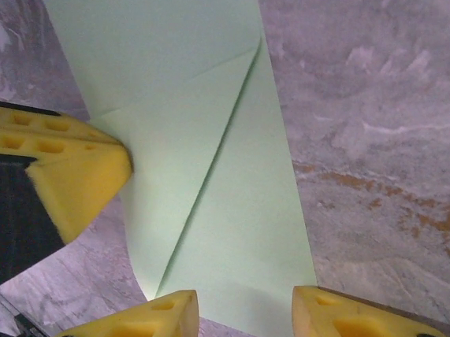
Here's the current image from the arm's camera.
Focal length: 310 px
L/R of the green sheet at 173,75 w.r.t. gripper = left
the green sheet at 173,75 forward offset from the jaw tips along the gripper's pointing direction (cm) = 3.9
